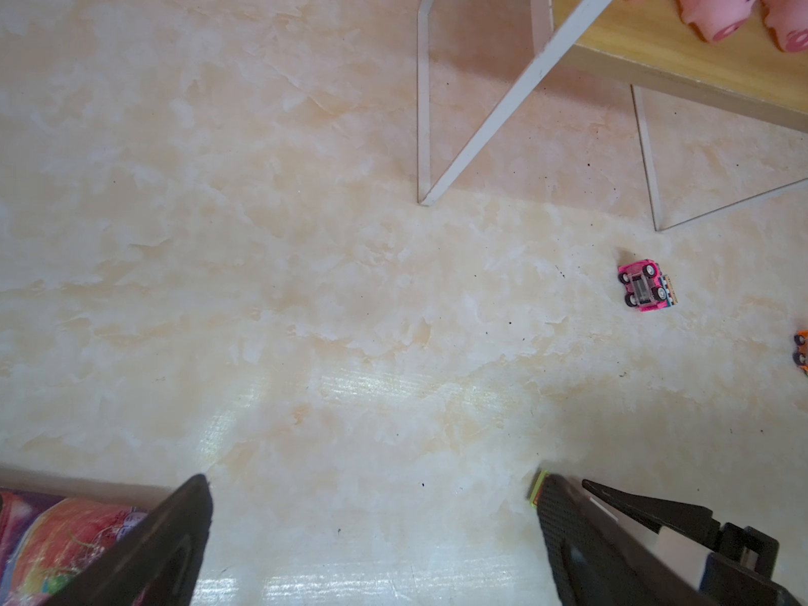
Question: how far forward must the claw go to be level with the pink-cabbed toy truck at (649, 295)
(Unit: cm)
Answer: about 23.3 centimetres

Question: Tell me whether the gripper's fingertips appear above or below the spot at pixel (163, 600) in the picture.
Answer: above

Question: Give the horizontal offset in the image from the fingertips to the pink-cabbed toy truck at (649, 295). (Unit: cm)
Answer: right by 26.5 centimetres

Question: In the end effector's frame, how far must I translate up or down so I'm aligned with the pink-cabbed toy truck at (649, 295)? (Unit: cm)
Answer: down by 6.0 centimetres

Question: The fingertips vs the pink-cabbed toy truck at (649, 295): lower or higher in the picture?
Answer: lower

